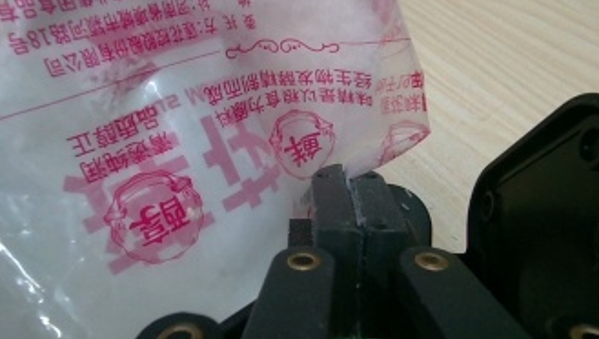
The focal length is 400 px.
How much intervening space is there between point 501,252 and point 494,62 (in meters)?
0.189

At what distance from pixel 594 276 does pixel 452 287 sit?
2.4cm

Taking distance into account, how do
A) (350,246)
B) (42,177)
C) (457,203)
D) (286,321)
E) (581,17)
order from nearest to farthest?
(286,321) < (350,246) < (42,177) < (457,203) < (581,17)

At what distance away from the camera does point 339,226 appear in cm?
8.1

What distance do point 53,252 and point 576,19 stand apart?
0.319 metres

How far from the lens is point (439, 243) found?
22.3 centimetres

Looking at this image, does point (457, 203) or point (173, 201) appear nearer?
point (173, 201)

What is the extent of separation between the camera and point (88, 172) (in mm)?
115

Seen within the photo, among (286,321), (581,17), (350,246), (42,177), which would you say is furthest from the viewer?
(581,17)

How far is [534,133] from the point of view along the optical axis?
0.330 ft

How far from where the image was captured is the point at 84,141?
0.116 meters

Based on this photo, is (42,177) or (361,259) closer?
(361,259)

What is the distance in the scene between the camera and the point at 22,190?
0.100m

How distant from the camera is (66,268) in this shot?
0.291ft

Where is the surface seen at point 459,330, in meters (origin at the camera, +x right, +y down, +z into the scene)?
(0.022, 0.022, 0.054)

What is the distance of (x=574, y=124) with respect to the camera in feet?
0.294

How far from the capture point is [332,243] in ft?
0.263

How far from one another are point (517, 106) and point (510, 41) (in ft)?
0.165

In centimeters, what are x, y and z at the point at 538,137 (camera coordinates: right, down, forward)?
(6.1, -0.8, 10.0)

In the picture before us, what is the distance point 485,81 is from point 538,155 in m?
0.170

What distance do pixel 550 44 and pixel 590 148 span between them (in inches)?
8.59

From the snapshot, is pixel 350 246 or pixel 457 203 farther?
pixel 457 203

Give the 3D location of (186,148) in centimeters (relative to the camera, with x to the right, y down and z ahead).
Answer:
(-3.5, -0.6, 12.4)
